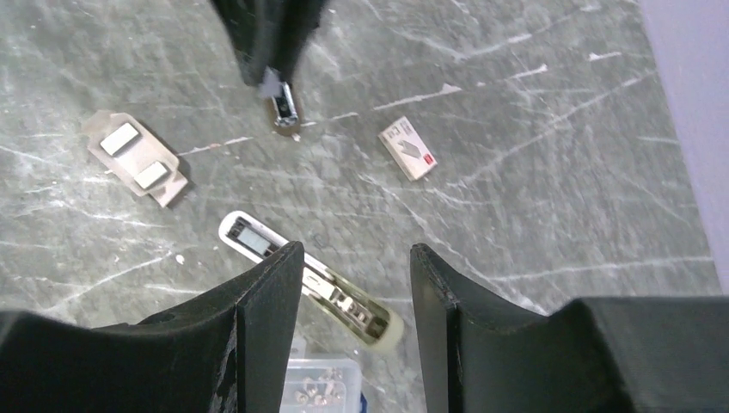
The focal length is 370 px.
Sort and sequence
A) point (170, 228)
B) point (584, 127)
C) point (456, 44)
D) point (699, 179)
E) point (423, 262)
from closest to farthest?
point (423, 262), point (170, 228), point (456, 44), point (584, 127), point (699, 179)

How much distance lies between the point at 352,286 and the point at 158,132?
0.21 m

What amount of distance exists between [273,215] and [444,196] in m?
0.17

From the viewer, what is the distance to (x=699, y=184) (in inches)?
17.85

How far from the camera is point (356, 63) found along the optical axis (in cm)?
35.8

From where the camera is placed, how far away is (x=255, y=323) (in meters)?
0.09

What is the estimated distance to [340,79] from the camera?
0.35 meters

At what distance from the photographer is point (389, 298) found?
1.149 feet

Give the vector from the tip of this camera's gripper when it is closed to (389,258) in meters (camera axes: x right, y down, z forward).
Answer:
(0.022, 0.032, 0.204)

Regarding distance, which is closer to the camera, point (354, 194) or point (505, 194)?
point (354, 194)

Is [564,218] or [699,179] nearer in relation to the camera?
[564,218]

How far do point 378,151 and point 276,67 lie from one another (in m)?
0.17

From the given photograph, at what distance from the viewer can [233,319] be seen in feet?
0.25

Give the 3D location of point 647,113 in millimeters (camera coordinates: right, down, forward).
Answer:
(335, -111, 447)

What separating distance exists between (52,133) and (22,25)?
0.09 metres

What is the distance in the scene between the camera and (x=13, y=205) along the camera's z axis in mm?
280

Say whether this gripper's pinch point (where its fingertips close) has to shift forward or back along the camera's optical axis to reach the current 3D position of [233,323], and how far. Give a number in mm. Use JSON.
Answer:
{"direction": "back", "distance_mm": 73}

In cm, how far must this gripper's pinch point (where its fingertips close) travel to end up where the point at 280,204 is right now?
19.7

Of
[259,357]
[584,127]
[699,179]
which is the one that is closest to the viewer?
[259,357]

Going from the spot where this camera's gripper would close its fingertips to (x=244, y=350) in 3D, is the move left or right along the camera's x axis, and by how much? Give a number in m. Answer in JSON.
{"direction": "left", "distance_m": 0.022}

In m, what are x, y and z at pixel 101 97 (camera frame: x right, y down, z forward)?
(-0.220, -0.087, 0.300)

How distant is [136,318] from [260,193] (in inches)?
5.50

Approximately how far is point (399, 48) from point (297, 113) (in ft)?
0.40

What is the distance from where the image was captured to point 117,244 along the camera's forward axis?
0.30 metres

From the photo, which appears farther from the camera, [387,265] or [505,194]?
[505,194]

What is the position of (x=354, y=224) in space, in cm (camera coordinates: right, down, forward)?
(-1.5, 1.9, 34.6)

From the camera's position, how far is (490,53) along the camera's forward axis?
15.62 inches
